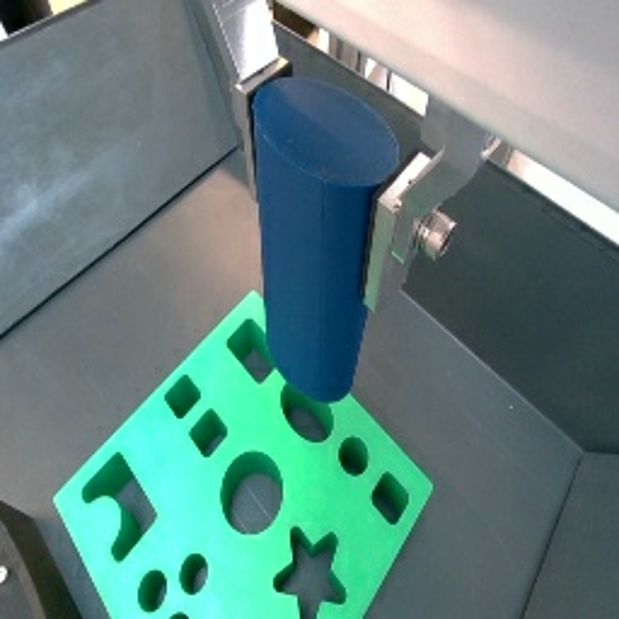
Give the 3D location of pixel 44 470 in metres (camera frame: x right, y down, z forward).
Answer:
(-0.258, 0.121, 0.373)

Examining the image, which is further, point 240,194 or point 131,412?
point 240,194

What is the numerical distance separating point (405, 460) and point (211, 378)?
0.190 m

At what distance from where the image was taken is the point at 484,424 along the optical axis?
1.324 feet

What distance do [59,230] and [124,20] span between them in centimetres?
22.2

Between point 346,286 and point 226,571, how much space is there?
23.6 cm

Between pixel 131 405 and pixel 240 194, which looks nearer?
pixel 131 405

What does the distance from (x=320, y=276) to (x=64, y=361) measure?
0.408 m

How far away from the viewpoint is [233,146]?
1.949 ft

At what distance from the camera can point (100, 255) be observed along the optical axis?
494mm

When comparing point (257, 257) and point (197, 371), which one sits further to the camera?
point (257, 257)

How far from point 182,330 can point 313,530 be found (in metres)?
0.238

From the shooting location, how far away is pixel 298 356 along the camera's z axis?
16.7 centimetres

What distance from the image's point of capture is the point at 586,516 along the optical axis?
342mm

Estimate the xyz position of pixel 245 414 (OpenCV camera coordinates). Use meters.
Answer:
(-0.053, 0.074, 0.352)

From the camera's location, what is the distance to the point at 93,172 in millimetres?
486

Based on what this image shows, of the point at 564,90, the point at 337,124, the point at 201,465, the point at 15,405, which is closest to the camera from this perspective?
the point at 564,90

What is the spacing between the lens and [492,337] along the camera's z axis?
0.411 metres

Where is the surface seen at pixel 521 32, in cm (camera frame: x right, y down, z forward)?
(3.7, -3.5, 6.2)

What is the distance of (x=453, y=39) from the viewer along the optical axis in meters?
0.071

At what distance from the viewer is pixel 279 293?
153 mm

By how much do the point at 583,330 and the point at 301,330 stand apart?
308 mm

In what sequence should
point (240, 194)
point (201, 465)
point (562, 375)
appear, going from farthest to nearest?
point (240, 194) → point (562, 375) → point (201, 465)
